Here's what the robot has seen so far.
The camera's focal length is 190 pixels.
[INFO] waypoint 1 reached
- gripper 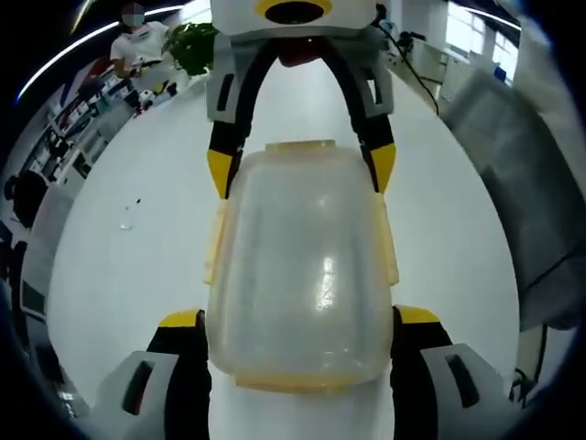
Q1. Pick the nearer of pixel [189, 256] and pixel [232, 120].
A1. pixel [232, 120]

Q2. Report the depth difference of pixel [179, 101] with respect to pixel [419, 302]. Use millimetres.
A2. 335 mm

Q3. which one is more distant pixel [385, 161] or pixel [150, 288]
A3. pixel [150, 288]

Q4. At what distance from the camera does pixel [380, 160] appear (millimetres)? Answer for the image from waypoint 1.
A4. 131 mm

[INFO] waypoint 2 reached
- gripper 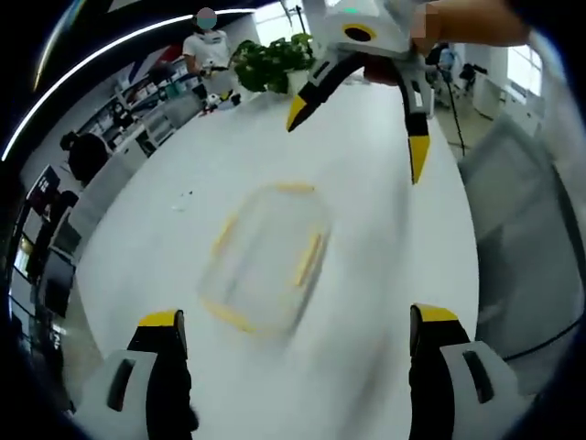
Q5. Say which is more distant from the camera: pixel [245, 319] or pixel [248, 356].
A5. pixel [245, 319]

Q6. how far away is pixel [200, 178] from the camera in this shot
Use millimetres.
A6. 445 mm

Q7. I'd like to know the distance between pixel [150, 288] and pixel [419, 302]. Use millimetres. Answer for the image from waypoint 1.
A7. 301 mm

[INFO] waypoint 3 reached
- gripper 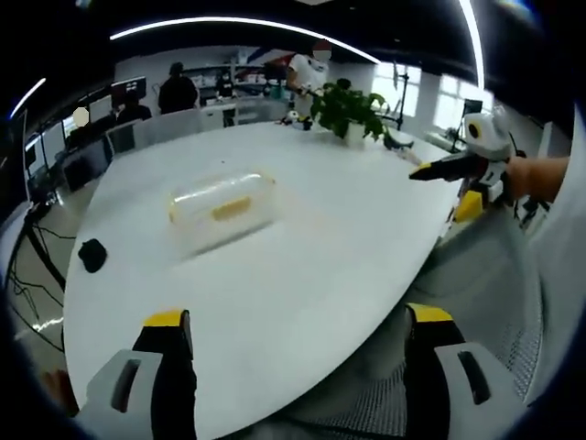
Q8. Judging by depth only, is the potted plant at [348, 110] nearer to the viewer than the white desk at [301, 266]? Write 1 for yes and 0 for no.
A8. 0

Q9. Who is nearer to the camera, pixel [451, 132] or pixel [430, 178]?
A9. pixel [430, 178]

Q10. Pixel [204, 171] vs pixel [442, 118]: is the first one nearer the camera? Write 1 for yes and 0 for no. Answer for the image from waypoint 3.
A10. 1

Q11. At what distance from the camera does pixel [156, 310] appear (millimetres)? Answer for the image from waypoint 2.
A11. 250 mm

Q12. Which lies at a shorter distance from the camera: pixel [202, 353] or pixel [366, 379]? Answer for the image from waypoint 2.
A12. pixel [366, 379]

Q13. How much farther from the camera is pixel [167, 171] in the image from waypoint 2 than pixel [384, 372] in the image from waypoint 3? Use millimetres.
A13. 378 mm

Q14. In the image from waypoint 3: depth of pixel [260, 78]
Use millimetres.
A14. 3873 mm

